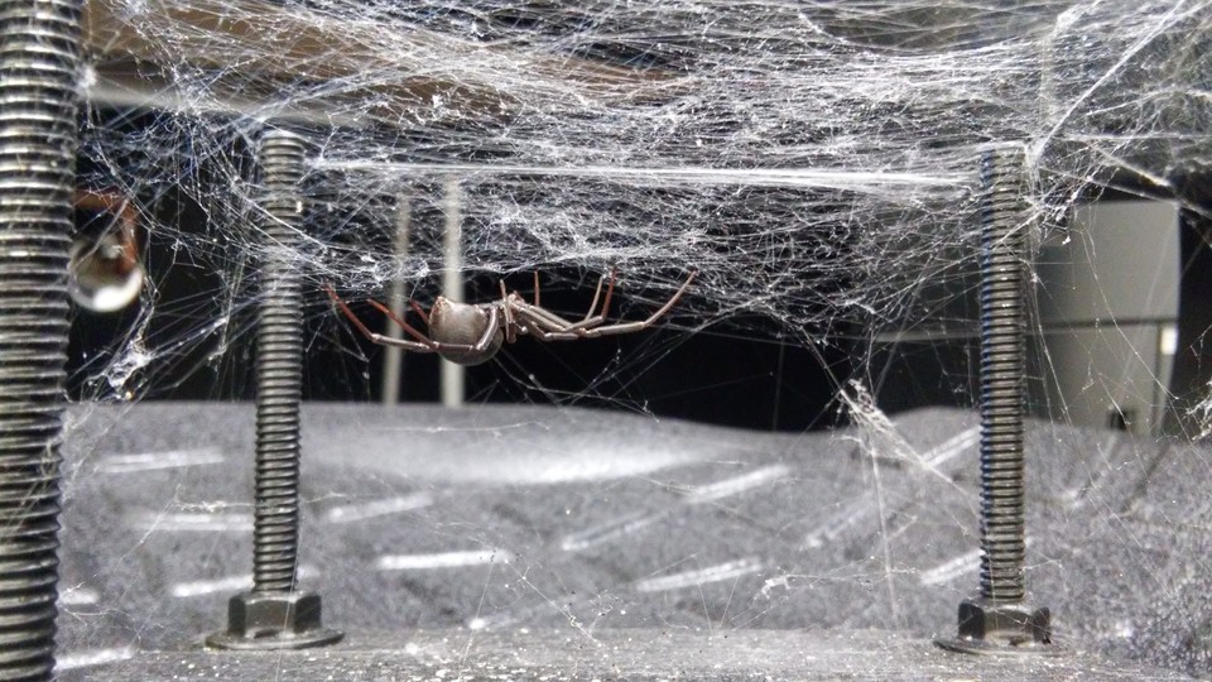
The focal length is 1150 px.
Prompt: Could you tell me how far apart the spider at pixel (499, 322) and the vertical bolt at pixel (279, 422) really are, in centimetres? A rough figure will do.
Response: 3

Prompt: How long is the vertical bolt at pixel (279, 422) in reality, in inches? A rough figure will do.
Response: 3

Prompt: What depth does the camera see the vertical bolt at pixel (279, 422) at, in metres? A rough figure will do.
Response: 0.16

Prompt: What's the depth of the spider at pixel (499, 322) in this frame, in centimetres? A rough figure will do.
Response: 16

